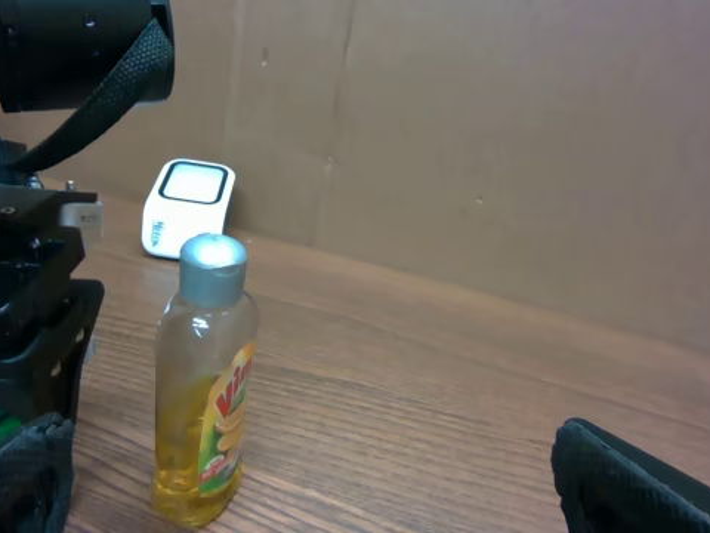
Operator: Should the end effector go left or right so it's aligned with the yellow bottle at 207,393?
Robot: left
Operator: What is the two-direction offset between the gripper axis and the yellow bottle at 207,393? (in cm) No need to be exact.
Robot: left 6 centimeters, down 8 centimeters
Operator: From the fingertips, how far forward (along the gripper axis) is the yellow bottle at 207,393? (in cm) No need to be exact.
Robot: 11 centimeters
